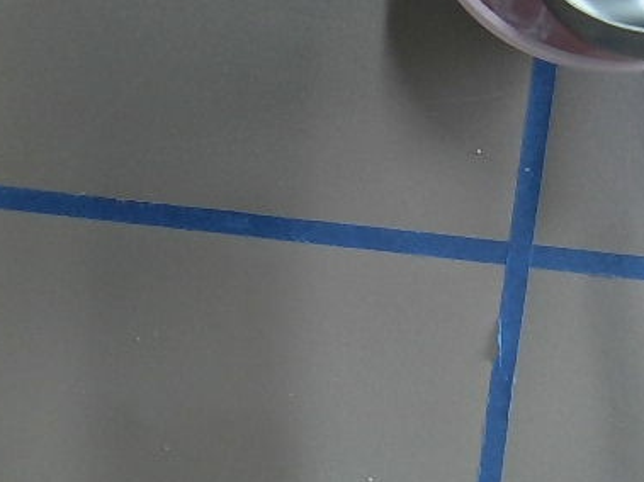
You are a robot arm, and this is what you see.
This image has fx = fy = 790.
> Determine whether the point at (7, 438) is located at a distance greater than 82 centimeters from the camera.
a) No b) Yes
a
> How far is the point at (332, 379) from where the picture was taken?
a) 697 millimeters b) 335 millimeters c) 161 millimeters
b
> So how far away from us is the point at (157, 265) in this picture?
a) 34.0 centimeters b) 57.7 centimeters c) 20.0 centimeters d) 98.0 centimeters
a
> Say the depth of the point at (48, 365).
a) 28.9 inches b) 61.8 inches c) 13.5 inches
c
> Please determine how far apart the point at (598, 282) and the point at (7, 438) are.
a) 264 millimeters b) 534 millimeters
a
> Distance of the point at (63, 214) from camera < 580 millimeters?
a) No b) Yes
b
